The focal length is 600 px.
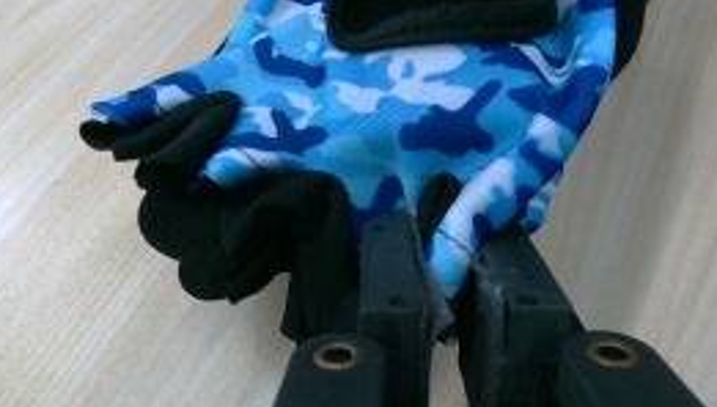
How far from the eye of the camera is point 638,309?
0.134 meters

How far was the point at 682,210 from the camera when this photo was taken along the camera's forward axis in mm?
144

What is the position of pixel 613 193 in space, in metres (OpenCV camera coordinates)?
(0.066, -0.002, 0.150)

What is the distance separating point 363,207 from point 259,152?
0.018 m

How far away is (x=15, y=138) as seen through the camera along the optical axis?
19.8 cm

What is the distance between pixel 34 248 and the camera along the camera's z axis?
17.4 cm

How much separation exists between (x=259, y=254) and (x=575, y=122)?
0.051m

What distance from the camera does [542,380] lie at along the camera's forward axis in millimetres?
73

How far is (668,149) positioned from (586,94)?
0.269ft

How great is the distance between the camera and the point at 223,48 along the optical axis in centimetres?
10.9

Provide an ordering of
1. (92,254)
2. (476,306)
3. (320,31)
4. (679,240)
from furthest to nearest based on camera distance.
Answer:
(92,254)
(679,240)
(320,31)
(476,306)

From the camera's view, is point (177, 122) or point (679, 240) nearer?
point (177, 122)

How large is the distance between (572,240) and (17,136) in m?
0.175

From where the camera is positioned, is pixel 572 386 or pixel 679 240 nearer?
pixel 572 386

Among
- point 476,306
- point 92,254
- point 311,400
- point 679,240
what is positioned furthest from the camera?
point 92,254

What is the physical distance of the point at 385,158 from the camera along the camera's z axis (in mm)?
93

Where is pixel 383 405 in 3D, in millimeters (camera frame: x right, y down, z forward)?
(3, 21, 61)

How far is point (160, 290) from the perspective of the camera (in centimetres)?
16.0

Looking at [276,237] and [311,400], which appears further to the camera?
[276,237]

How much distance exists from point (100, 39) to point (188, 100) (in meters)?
0.142

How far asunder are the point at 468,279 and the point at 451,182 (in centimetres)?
1.6

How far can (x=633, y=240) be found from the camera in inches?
5.62

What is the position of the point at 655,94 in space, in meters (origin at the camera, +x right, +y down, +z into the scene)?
(0.083, -0.030, 0.163)
